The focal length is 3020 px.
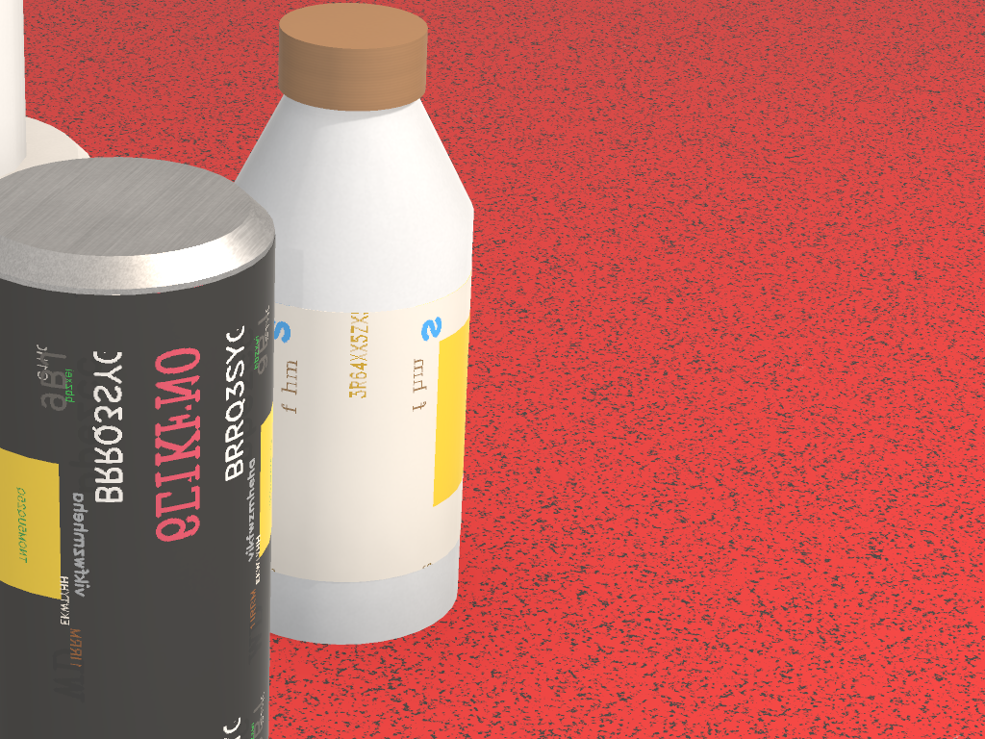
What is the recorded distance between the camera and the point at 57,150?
2.633ft

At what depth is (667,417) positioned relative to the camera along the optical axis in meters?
0.749

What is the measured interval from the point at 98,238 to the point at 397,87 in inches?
5.13

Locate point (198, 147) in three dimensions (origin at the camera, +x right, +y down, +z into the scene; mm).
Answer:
(-88, -67, 909)

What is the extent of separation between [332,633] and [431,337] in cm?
6.9

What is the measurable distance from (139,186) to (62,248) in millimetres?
30

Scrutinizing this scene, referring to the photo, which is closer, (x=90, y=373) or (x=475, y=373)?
(x=90, y=373)

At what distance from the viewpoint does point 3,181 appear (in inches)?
19.95

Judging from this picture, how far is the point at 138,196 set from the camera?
0.503 meters

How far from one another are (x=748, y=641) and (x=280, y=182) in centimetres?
14.3

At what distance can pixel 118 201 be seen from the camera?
50.1 cm

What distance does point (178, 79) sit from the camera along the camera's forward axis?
96.5 centimetres

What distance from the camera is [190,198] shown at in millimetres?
503

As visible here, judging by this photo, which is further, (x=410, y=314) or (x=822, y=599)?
(x=822, y=599)

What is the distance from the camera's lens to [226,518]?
19.84 inches

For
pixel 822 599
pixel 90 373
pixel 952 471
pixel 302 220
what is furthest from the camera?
pixel 952 471

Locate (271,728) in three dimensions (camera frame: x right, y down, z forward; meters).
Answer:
(-0.044, 0.072, 0.607)
